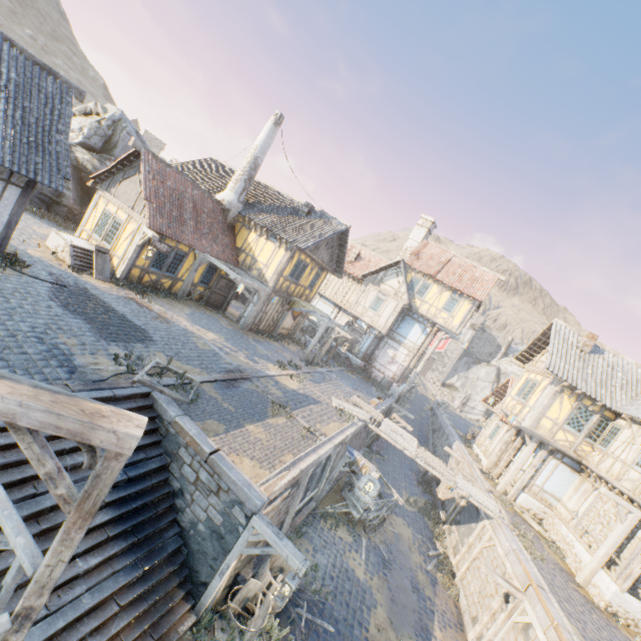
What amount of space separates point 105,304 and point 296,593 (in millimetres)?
11411

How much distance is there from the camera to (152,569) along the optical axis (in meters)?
6.93

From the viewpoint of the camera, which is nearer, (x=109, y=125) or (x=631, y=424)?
(x=631, y=424)

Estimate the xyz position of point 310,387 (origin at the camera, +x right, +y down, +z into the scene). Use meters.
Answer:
(-0.49, 3.42, 16.44)

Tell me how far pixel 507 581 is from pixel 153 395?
1253 centimetres

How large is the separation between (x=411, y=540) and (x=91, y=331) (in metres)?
16.0

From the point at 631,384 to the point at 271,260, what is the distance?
66.5 ft

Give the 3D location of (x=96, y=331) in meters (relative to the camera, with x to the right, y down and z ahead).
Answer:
(-6.79, 0.32, 9.73)

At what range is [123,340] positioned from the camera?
10141 mm

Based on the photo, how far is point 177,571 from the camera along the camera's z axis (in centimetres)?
736

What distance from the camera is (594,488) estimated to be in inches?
600

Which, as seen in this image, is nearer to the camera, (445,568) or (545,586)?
(545,586)

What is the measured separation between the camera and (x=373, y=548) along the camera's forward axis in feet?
43.0

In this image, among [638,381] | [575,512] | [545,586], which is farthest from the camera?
[638,381]

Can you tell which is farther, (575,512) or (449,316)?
(449,316)

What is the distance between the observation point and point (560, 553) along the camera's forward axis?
47.1ft

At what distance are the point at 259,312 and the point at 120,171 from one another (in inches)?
383

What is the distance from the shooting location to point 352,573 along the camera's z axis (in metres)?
11.3

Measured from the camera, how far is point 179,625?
6.95 meters

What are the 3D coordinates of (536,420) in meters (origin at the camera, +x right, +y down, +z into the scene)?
(11.12, 5.14, 16.52)

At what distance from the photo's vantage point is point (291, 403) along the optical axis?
13133 millimetres

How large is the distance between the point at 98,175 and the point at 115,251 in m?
3.96

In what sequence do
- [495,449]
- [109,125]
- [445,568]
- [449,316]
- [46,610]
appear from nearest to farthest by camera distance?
[46,610] → [445,568] → [109,125] → [495,449] → [449,316]
